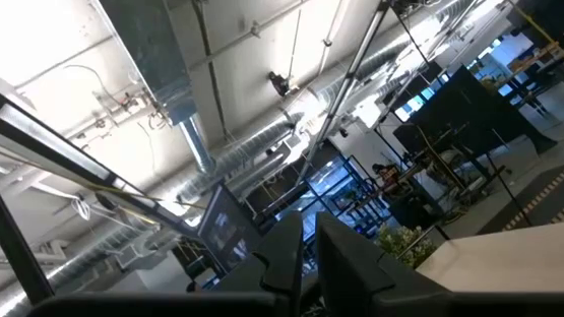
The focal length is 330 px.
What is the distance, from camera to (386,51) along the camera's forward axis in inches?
151.70

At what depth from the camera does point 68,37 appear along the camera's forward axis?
1723 mm

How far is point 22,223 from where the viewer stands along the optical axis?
265.2cm

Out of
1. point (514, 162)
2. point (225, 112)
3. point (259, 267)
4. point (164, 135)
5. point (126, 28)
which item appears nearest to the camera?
point (259, 267)

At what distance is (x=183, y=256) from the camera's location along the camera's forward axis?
320.2cm

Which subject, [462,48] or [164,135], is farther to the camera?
[462,48]

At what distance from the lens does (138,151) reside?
2.684 metres

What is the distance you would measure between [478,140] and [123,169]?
12.803 ft

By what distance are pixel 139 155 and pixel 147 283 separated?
166.3 centimetres

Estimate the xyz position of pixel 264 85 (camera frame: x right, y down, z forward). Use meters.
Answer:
(-0.172, -0.720, 3.309)

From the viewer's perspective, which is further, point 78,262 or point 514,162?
point 514,162

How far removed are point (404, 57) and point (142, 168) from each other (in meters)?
3.386

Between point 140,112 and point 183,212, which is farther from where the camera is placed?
point 183,212

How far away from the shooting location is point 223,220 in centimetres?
111.9

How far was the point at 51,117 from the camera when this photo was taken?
2.018m

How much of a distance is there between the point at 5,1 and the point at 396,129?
3.865m

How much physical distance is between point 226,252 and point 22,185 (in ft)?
5.655

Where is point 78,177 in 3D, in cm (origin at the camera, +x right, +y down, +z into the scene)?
(-102.0, 9.5, 164.1)

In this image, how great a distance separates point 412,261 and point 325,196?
11.964ft

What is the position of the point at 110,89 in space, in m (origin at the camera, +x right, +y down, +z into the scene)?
(-1.122, -0.447, 2.156)

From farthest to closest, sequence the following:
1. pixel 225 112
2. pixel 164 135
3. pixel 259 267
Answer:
pixel 225 112 → pixel 164 135 → pixel 259 267

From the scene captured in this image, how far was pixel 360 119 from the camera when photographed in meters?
4.398

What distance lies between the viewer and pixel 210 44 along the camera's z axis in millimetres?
2400
